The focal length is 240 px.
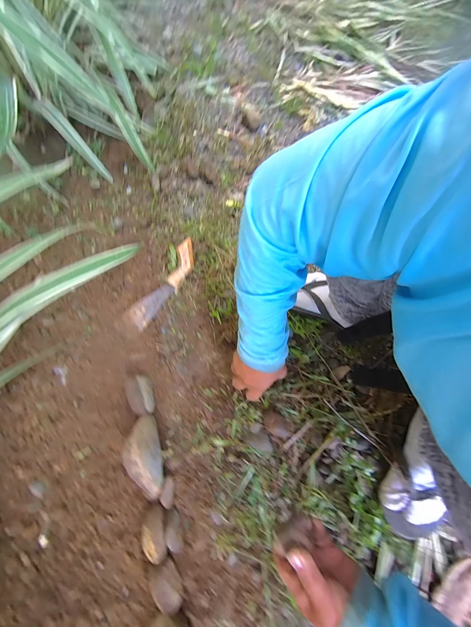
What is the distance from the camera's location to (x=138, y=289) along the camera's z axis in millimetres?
603

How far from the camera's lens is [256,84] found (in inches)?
31.21

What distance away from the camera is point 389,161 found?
134 mm

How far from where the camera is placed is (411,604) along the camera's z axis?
257mm

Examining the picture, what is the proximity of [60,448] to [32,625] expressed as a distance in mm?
262

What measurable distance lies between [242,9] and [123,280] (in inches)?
49.72

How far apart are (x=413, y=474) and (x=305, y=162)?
1.726ft

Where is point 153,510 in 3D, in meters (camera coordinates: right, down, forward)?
(-0.151, 0.361, 0.436)

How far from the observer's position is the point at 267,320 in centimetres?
32.2

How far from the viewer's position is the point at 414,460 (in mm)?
423

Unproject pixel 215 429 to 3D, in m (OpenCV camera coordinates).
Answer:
(-0.040, 0.230, 0.472)

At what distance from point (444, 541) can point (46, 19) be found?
130.3 centimetres

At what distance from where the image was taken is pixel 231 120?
755mm

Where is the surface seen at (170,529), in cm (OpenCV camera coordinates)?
(-11.5, 38.4, 42.3)

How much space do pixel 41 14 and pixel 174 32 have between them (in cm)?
65.6

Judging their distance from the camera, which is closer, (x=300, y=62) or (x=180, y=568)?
(x=180, y=568)

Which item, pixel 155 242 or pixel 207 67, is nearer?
pixel 155 242

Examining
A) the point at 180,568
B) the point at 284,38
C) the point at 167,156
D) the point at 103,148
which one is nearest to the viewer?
the point at 180,568

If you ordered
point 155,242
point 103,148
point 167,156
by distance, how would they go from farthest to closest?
point 103,148 → point 167,156 → point 155,242

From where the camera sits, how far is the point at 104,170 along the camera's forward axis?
64.0 cm

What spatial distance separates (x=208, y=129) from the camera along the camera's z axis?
737mm

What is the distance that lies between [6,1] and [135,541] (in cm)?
109.1
